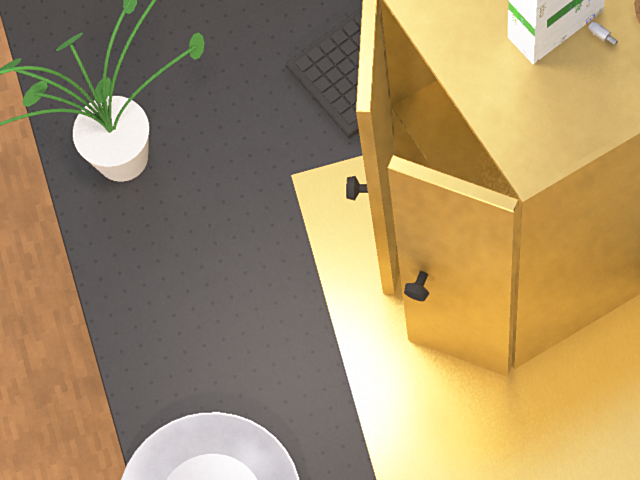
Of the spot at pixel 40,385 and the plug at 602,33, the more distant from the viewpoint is the spot at pixel 40,385.
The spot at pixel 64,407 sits 10.7 ft from the camera.
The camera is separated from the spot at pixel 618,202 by 6.8 ft.
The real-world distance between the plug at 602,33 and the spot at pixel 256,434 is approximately 2.3 ft.
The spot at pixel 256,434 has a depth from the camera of 7.9 ft.
